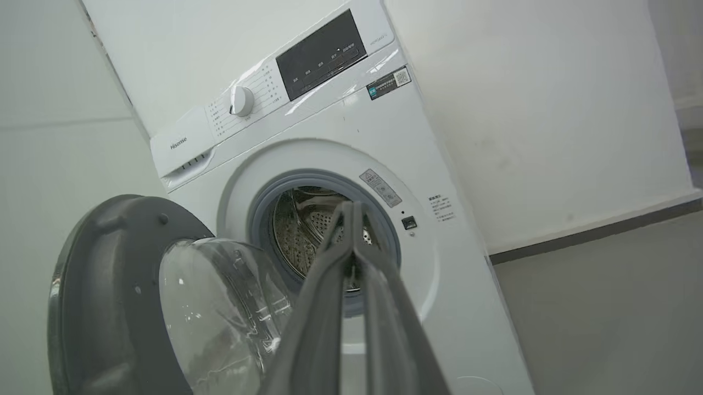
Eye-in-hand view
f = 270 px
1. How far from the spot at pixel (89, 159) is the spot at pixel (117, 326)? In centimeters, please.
roughly 117.5 centimeters
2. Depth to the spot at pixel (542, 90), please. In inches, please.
I'd say 33.1 inches.
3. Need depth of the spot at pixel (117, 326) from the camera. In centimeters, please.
The depth is 22.4 centimeters.
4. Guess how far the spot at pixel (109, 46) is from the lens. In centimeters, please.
About 129.2 centimeters.
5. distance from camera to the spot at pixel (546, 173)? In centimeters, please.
Its depth is about 90.9 centimeters.
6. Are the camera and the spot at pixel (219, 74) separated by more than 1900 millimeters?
No.
